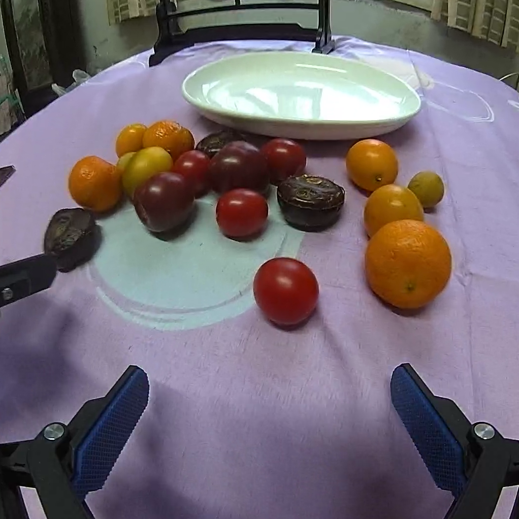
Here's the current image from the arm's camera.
> Were the large orange at (408, 262) and the lone tomato at (286, 291) swapped, would the camera then see the lone tomato at (286, 291) to the right or left of the large orange at (408, 262)?
right
> A horizontal scan of the image sees the large orange at (408, 262) before the lone tomato at (286, 291). At which edge, left or right, does the scan finish?
left
> Which way, left or right, should the robot turn its wrist to bring the dark wrinkled fruit at (71, 238) to the middle of the picture?
left
